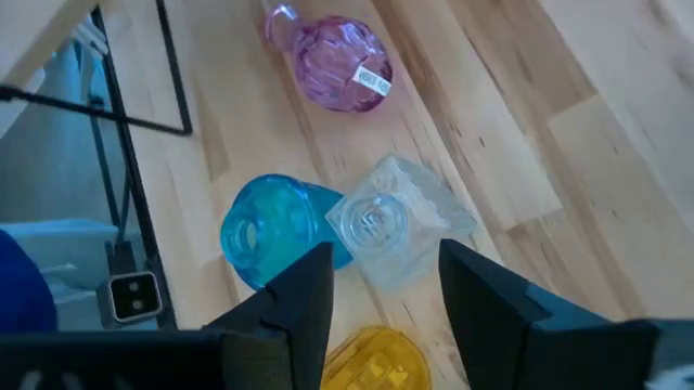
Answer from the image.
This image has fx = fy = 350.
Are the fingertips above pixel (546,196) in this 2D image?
Nope.
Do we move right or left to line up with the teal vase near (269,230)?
left
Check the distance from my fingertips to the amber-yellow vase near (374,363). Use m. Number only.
0.122
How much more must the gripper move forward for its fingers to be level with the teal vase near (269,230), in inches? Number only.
3.0
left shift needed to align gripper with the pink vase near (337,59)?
Yep.
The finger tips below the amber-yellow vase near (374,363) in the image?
Nope.
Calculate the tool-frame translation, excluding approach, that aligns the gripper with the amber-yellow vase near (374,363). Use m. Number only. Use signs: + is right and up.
0.002, -0.106
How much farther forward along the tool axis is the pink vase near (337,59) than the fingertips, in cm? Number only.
13.9
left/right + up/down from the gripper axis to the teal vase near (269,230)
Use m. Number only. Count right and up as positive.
-0.056, -0.029
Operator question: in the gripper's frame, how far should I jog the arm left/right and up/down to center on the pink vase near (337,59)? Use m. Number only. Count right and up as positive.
-0.020, 0.058
